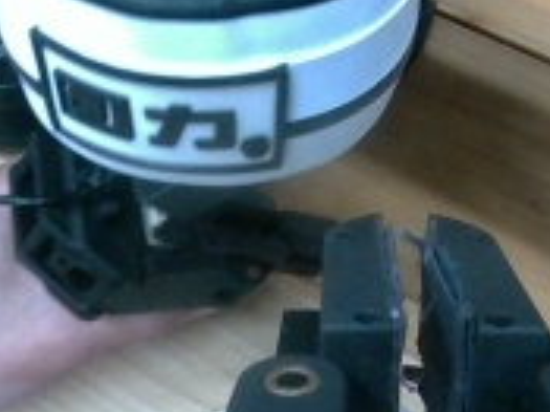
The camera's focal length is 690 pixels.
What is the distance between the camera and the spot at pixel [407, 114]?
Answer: I'd estimate 37.7 centimeters.
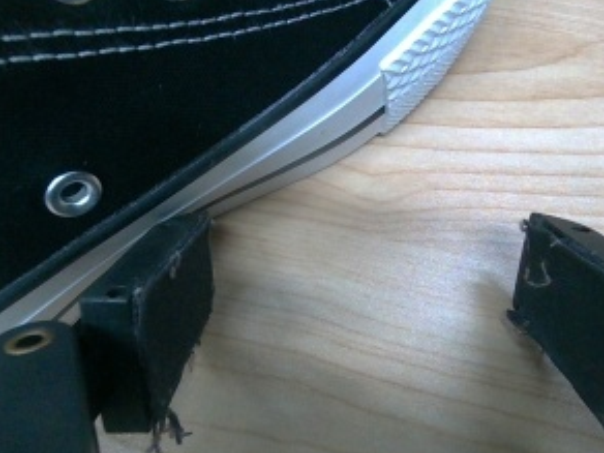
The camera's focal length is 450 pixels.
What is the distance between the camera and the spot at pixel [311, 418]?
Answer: I'd estimate 9.4 centimeters.
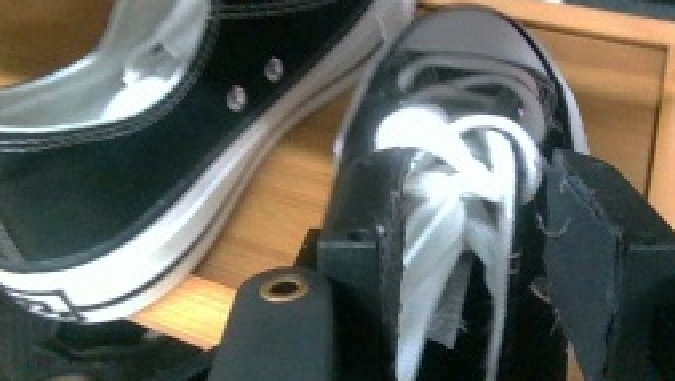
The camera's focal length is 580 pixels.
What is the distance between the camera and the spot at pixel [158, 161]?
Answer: I'd estimate 19.1 centimeters.
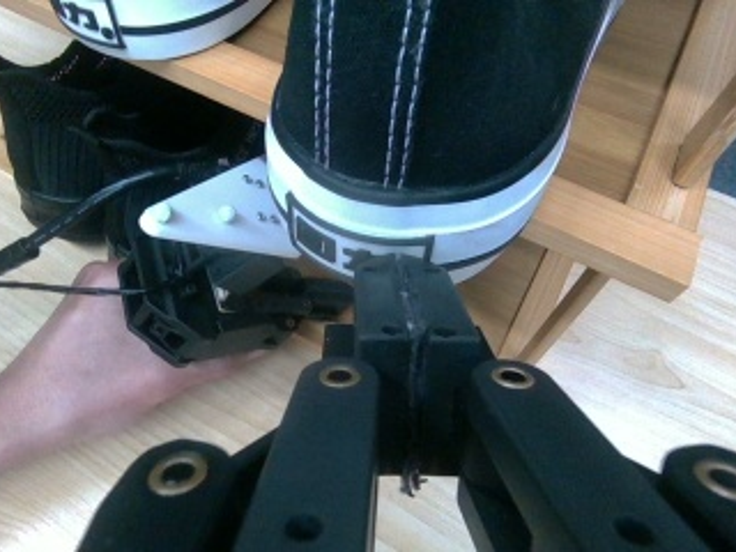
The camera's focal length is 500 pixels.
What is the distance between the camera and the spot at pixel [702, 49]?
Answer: I'd estimate 19.5 centimeters.
